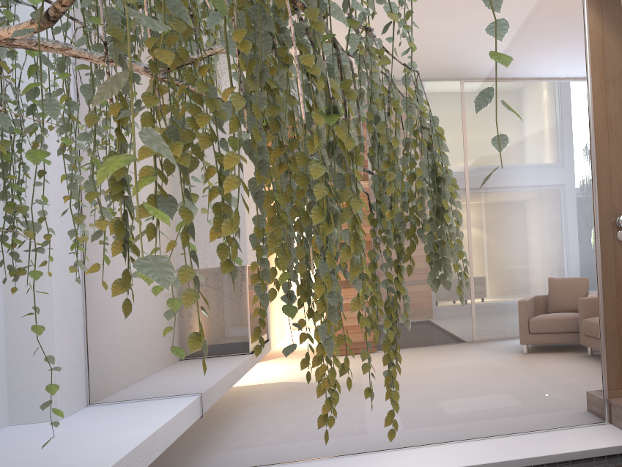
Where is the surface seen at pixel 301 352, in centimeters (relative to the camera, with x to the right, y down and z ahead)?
(-3, 60, 319)

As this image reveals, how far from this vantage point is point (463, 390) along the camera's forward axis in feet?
10.2

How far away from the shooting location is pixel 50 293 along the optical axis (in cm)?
299

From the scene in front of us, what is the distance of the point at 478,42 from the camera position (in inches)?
128

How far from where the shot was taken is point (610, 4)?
10.5 feet

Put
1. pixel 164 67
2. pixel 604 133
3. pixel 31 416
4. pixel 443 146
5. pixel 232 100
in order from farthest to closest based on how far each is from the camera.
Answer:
1. pixel 604 133
2. pixel 31 416
3. pixel 164 67
4. pixel 443 146
5. pixel 232 100

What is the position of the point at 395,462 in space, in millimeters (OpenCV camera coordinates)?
(414, 1101, 2918)

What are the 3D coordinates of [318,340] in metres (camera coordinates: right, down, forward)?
(0.02, 0.18, 1.07)

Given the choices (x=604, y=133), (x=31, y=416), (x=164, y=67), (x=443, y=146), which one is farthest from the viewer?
(x=604, y=133)

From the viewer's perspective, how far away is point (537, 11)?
10.6ft

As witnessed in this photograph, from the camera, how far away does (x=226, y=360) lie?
10.5 feet

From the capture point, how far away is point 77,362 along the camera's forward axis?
3.16m

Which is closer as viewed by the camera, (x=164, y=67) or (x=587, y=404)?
(x=164, y=67)

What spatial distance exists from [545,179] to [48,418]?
2.55 m

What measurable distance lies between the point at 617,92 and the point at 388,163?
264cm

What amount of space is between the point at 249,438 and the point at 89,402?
748mm

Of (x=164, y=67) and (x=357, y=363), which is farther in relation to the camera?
(x=357, y=363)

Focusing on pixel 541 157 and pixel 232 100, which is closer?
pixel 232 100

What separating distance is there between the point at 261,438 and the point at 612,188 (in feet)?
7.35

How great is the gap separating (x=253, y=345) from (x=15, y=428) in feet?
3.19

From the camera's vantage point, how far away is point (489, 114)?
10.5ft

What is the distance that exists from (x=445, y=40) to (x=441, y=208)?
2.34m

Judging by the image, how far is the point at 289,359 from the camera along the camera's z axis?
3.19 meters
